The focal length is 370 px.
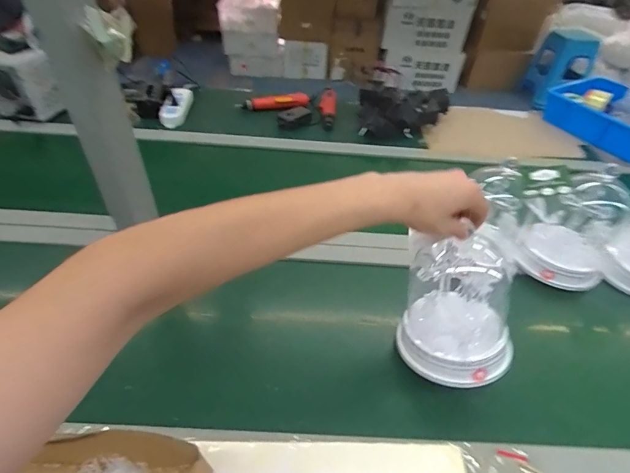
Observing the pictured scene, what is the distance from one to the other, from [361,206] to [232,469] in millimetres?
344

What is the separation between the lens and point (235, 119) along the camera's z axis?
3.761ft

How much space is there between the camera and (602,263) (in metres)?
0.66

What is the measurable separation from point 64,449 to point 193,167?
0.73 m

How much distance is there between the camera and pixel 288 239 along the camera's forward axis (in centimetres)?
30.0

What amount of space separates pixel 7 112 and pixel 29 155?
124 mm

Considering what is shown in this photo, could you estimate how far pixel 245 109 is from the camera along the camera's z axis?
3.665 ft

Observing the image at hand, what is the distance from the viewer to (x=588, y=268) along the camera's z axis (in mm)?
665

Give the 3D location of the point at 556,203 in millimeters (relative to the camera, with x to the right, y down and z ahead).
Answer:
(455, -63, 699)

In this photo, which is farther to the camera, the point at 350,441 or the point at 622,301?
the point at 622,301

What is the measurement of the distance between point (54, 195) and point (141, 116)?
1.172 ft

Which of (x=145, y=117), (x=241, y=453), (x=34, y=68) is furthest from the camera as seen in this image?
(x=145, y=117)

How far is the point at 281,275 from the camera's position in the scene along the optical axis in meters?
0.67

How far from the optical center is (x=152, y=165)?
99.5 centimetres

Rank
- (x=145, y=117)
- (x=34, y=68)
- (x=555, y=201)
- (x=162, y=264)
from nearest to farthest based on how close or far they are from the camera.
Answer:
(x=162, y=264) → (x=555, y=201) → (x=34, y=68) → (x=145, y=117)

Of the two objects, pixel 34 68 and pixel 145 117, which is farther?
pixel 145 117

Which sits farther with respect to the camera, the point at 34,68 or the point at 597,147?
the point at 597,147

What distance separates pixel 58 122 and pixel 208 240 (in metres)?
1.00

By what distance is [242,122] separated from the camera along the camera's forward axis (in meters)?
1.17

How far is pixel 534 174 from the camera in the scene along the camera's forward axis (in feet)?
1.86

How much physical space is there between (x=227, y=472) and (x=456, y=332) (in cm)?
33.6

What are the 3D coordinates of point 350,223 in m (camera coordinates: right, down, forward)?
(0.032, -0.012, 0.332)

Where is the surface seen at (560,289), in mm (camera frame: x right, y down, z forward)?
(464, 100, 700)
